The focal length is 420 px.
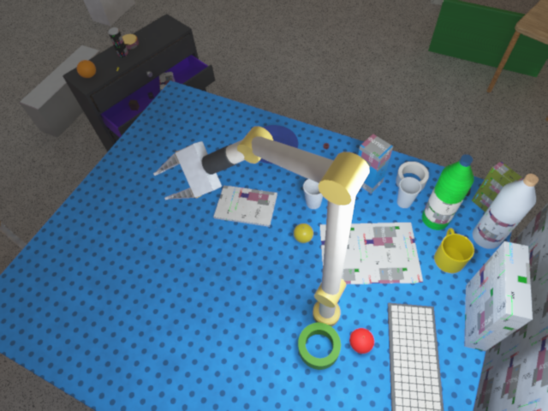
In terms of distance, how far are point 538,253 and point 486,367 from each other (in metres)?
0.419

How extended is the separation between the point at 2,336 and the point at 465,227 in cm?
146.2

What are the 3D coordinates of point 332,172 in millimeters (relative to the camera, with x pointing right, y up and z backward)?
(91, 51, -654)

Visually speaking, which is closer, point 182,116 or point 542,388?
point 542,388

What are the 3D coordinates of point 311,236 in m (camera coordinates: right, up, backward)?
(0.117, -0.099, -1.331)

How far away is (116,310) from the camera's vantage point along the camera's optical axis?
1273 mm

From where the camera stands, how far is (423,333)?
3.853 ft

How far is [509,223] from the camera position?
3.903ft

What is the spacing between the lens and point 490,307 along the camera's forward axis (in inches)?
40.52

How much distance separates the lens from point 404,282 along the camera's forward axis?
50.19 inches

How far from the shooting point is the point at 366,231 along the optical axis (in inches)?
54.11

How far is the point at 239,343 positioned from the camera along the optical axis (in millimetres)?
1201

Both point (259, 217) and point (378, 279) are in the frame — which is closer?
point (378, 279)

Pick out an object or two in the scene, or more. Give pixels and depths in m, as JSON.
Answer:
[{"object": "bottle", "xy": [449, 193], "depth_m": 1.200}, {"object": "keyboard", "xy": [413, 359], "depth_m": 1.138}, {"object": "cup", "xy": [408, 187], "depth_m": 1.399}, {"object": "box", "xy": [375, 161], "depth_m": 1.317}]

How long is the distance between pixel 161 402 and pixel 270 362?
1.007 feet

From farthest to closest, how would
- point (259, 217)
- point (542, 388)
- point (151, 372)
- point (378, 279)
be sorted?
point (259, 217), point (378, 279), point (151, 372), point (542, 388)

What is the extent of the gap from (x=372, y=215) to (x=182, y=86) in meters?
0.978

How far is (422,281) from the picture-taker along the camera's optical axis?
50.13 inches
